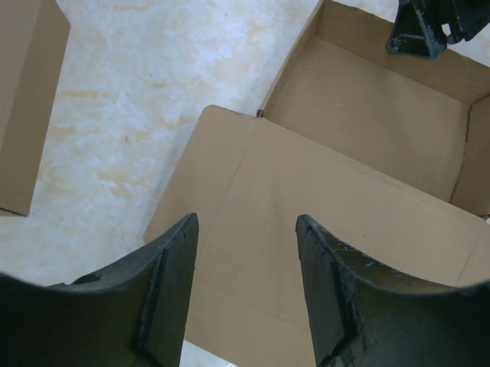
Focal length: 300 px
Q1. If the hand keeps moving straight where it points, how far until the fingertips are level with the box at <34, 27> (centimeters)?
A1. The approach-axis offset between the TCP and the box at <34, 27> is 26 cm.

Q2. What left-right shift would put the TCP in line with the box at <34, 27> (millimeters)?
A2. The TCP must translate sideways to align with the box at <34, 27>, by 240 mm to the left.

